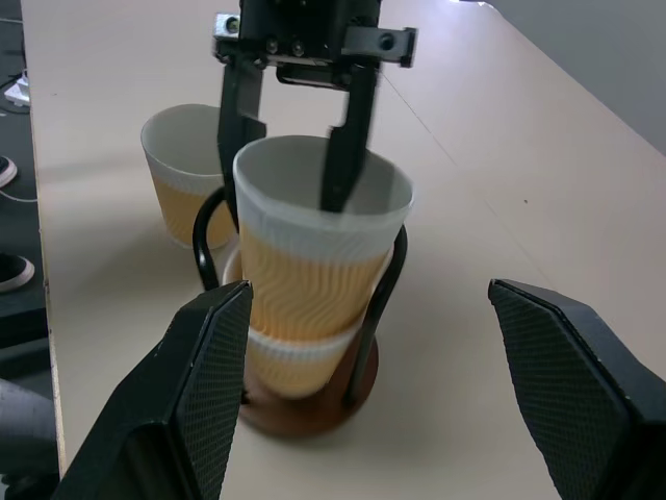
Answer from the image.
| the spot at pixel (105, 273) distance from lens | 285mm |
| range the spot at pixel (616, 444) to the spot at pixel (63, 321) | 289mm |
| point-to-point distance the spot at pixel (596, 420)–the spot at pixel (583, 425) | 4mm |
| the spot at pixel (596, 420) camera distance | 64mm |
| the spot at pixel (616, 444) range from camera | 60mm |
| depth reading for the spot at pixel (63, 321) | 258mm |
